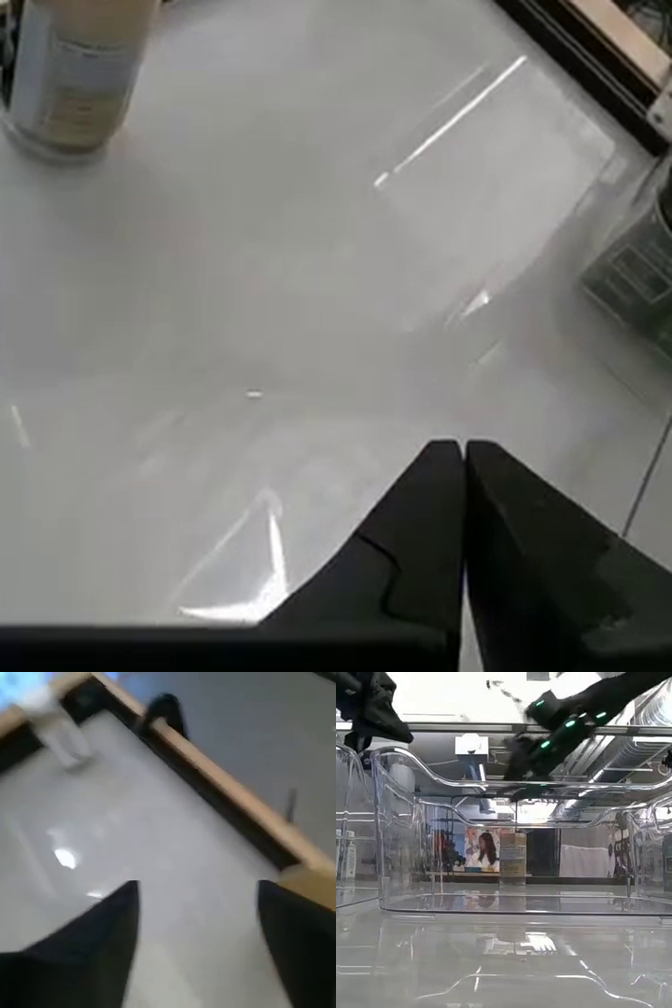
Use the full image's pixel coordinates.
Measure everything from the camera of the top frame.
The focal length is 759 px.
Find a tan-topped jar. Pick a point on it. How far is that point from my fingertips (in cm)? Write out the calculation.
Where the fingertips would meet: pixel (468, 480), depth ≈ 11.0 cm
Tan-topped jar: pixel (85, 33), depth ≈ 31.1 cm
Ahead = object depth - fingertip depth = 31.1 - 11.0 = 20.1 cm
Right of the fingertips ≈ -14.0 cm
Down from the fingertips ≈ -14.9 cm
Distance = √(ahead² + right² + down²) = √(20.1² + (-14.0)² + (-14.9)²) = 28.7 cm
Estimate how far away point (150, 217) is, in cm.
39.0
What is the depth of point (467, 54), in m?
0.60
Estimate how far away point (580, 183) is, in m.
0.59
